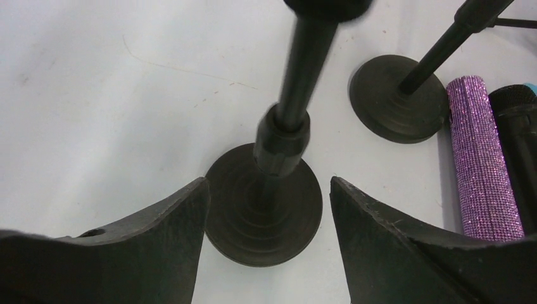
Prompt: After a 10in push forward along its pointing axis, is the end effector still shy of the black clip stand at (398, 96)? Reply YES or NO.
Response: NO.

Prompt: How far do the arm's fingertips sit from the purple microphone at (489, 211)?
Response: 8.2in.

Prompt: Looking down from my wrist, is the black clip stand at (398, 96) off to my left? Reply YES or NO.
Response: NO.

